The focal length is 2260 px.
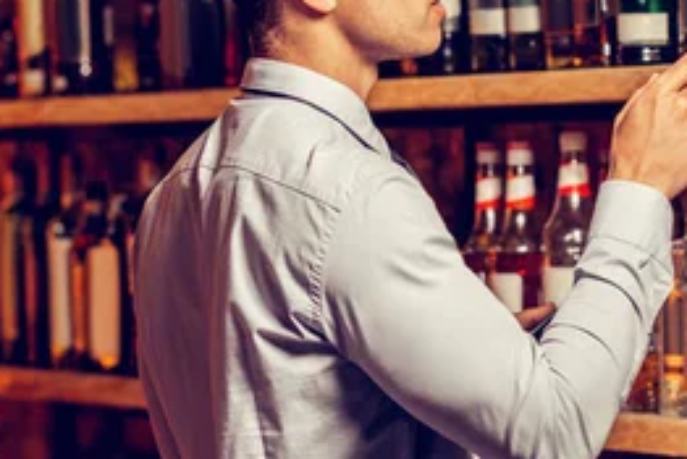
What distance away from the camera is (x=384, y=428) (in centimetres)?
214

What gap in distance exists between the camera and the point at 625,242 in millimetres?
2132

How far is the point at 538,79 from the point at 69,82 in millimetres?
1049

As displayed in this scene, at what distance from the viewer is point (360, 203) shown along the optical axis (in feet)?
6.69

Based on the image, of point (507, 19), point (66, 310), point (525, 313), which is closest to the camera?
point (525, 313)

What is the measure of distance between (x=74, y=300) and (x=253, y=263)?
1.58 m

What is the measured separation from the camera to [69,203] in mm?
3770

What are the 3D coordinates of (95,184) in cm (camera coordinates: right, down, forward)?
(-40, -7, 366)

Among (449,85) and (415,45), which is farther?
(449,85)

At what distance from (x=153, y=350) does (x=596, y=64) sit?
80 centimetres

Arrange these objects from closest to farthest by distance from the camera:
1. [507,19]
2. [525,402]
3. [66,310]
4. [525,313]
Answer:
[525,402] < [525,313] < [507,19] < [66,310]

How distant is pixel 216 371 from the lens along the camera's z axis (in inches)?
84.5

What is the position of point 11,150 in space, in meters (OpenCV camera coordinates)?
(-0.60, -0.14, 4.18)

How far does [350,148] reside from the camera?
212 cm

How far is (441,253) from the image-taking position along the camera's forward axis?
203cm

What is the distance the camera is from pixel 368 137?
2259 mm

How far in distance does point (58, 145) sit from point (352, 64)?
181 centimetres

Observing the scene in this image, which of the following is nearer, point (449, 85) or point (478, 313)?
point (478, 313)

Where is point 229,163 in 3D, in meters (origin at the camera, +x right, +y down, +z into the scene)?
(-0.11, -0.06, 2.16)

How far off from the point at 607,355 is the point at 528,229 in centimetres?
103

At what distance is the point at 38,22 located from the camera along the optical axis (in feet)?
12.0

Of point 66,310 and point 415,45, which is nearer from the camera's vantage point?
point 415,45

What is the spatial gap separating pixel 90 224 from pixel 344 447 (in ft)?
5.27
